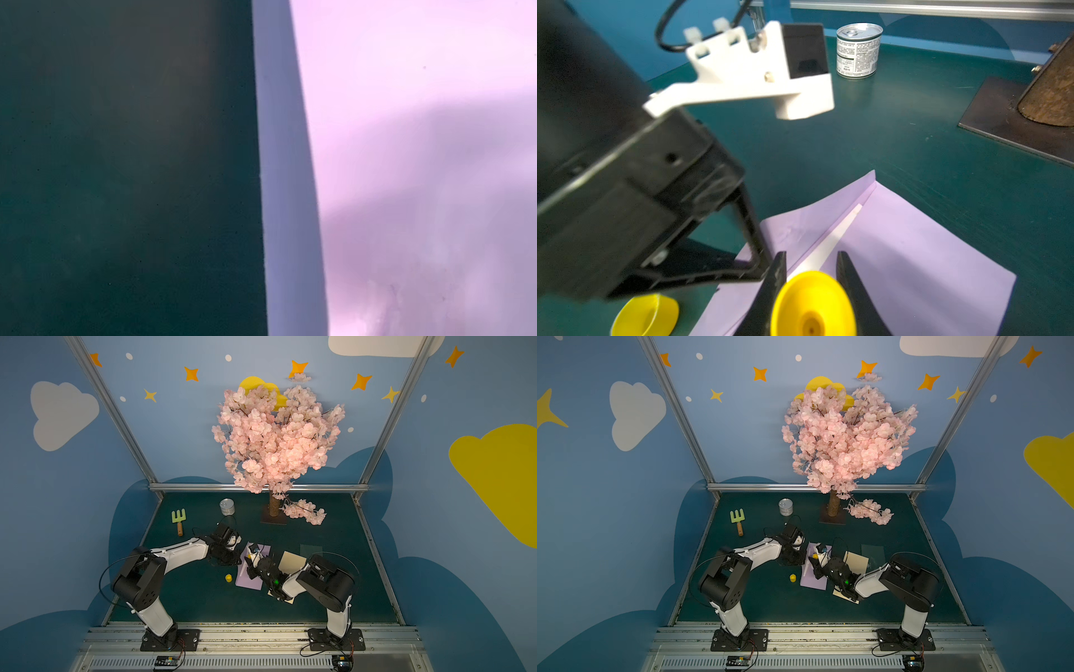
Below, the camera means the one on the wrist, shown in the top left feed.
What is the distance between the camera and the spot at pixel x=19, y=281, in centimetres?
About 8.6 centimetres.
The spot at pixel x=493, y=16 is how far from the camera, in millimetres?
Roughly 123 millimetres from the viewpoint.
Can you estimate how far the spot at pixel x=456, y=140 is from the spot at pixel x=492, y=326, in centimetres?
Close to 6.4 centimetres.
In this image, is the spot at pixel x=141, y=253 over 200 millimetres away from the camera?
No.
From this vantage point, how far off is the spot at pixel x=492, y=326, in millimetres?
The spot at pixel x=492, y=326 sits about 132 millimetres away.
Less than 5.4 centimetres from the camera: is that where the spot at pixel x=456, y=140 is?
No.
